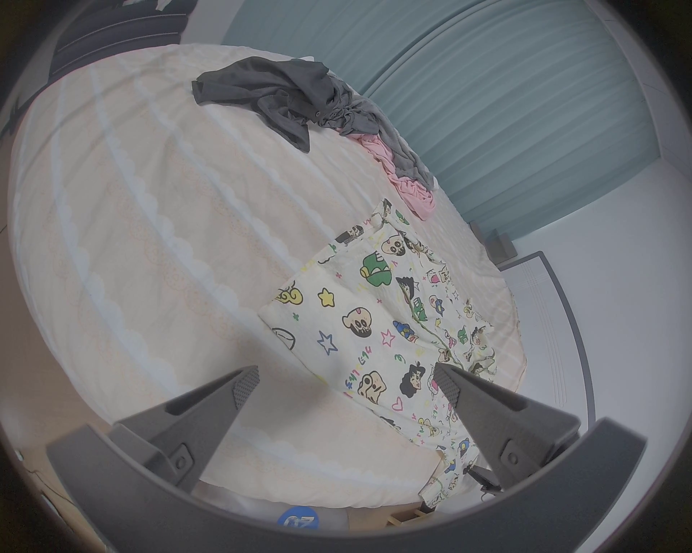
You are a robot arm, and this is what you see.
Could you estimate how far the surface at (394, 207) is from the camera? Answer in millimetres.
Roughly 393 mm from the viewpoint.

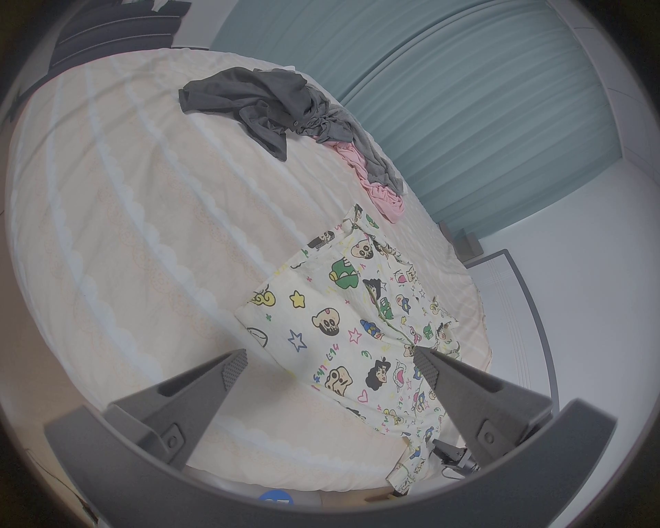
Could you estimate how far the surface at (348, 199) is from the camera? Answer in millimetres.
Roughly 398 mm from the viewpoint.

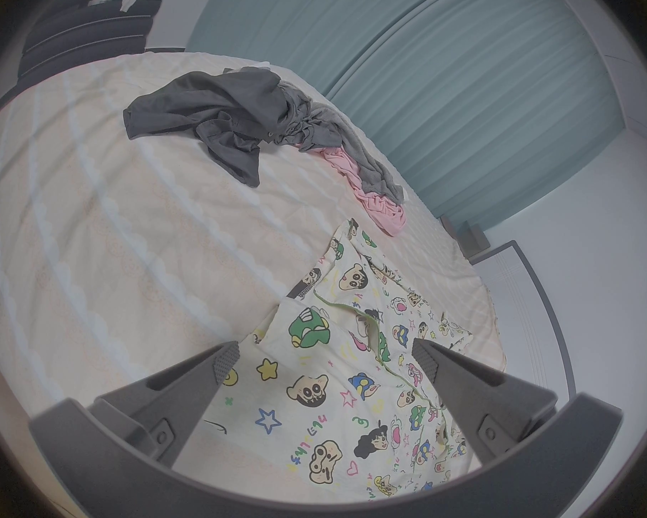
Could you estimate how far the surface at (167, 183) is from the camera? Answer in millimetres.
Roughly 167 mm from the viewpoint.

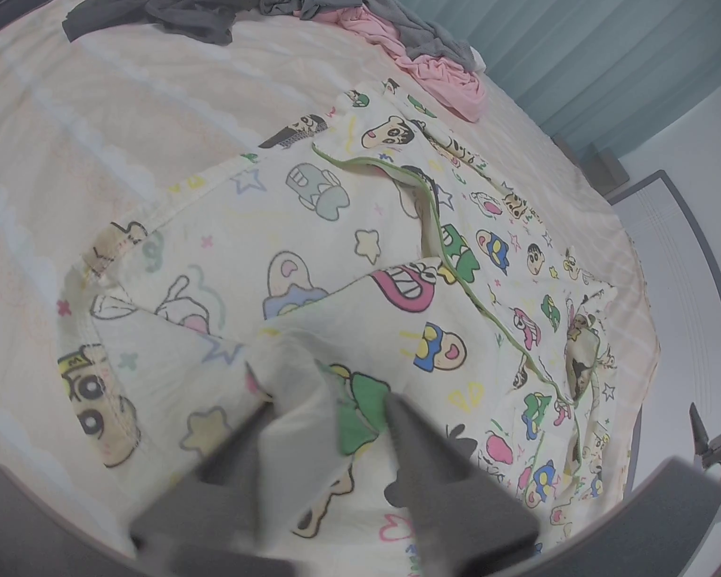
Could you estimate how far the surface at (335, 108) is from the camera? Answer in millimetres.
Roughly 192 mm from the viewpoint.

